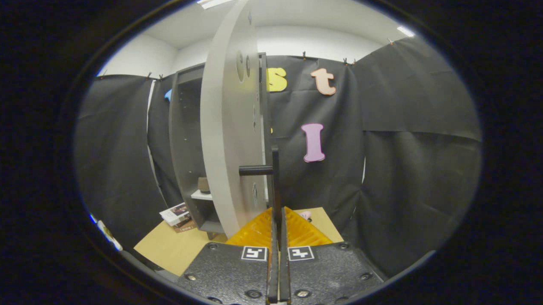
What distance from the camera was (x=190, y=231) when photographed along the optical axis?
0.219 m

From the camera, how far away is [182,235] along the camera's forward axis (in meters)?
0.198

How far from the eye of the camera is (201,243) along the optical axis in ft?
0.604

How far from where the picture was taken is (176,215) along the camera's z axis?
214 mm

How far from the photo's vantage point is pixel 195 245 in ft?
0.579

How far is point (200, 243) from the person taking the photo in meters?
0.186
